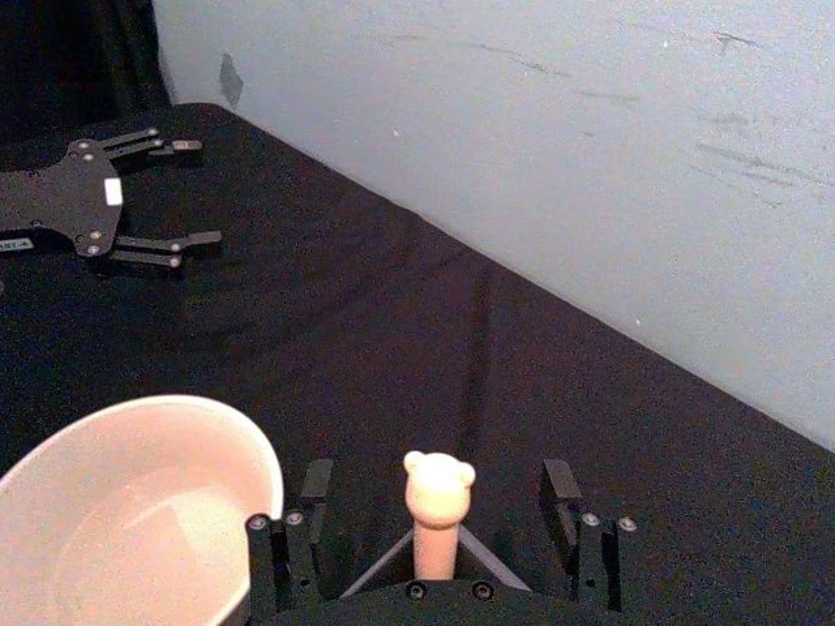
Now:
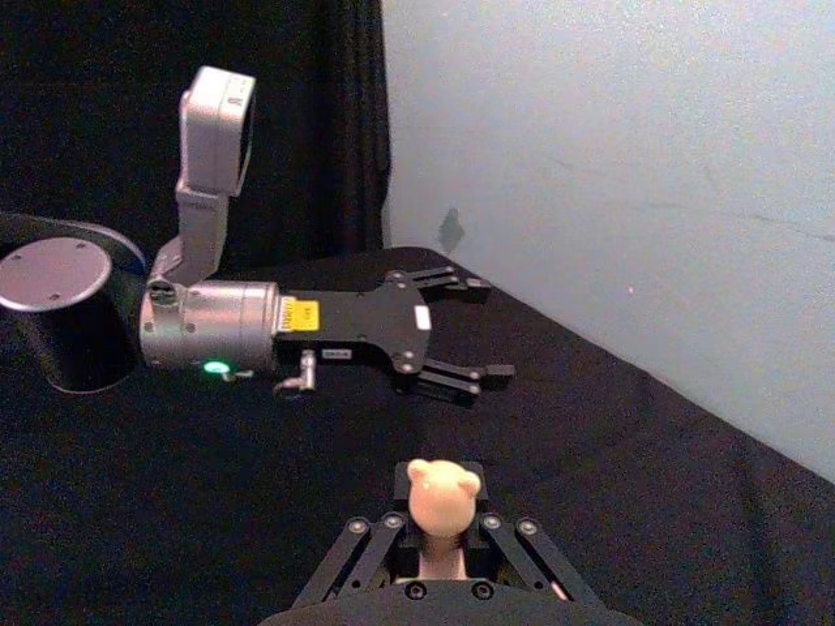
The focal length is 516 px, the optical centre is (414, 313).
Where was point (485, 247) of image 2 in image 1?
[266, 97]
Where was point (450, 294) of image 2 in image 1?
[159, 160]
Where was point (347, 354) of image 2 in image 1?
[26, 243]
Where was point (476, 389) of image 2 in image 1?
[177, 261]
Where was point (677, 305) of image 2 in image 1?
[434, 145]
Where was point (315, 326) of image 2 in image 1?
out of view
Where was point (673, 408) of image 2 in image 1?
[436, 246]
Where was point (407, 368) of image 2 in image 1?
[93, 250]
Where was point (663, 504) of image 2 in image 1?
[408, 336]
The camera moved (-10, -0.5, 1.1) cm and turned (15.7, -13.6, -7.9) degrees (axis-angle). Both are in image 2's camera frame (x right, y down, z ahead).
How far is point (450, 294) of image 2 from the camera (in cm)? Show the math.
Match in image 1: (159, 160)
Lens distortion: small
Without the rotation = (159, 160) rotated by (-15.7, 13.6, 7.9) degrees = (317, 290)
Shift in x = 317 - 450 = -133 px
Pixels from centre = 317 - 414 = -97 px
Depth = (focal length * move right - pixels from centre * move ahead) / shift = (516 * (-10) - (-97) * 1.1) / (-133) = (-5160 - (-106.7)) / (-133) = -5053.3 / (-133) = 38.0 cm
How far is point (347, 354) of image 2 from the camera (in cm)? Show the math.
Match in image 1: (26, 243)
Lens distortion: small
Without the rotation = (26, 243) rotated by (-15.7, 13.6, 7.9) degrees = (196, 347)
Shift in x = 196 - 347 = -151 px
Pixels from centre = 196 - 414 = -218 px
Depth = (focal length * move right - pixels from centre * move ahead) / shift = (516 * (-10) - (-218) * 1.1) / (-151) = (-5160 - (-239.8)) / (-151) = -4920.2 / (-151) = 32.6 cm
